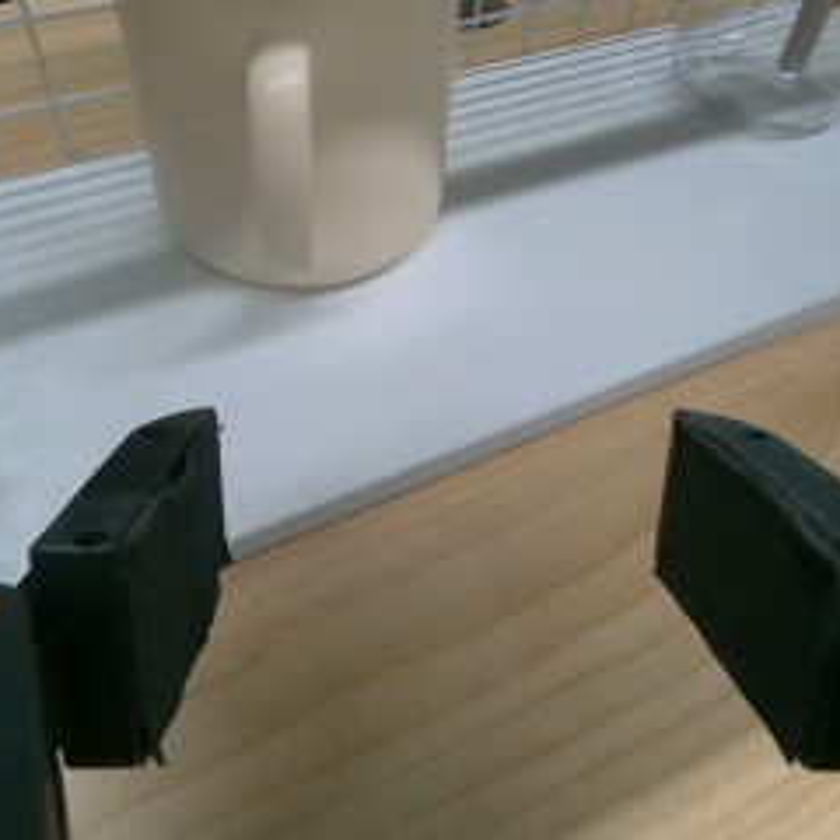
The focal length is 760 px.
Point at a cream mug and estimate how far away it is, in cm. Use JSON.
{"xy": [292, 89], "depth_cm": 14.2}
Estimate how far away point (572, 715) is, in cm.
16.2
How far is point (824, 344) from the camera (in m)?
0.231
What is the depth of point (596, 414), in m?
0.212
